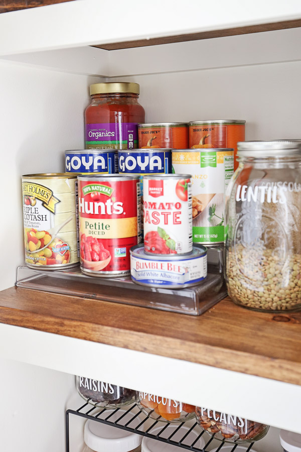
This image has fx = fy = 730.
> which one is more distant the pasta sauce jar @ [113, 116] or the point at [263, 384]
the pasta sauce jar @ [113, 116]
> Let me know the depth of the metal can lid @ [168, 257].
83.6 cm
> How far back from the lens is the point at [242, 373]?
73.1 cm
